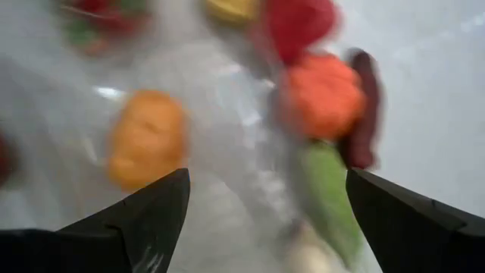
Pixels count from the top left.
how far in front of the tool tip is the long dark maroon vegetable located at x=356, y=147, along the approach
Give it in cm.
12.6 cm forward.

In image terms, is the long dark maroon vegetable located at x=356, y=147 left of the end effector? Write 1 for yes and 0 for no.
0

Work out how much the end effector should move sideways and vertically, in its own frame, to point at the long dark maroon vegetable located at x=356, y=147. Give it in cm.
9.9 cm right and 3.7 cm down.

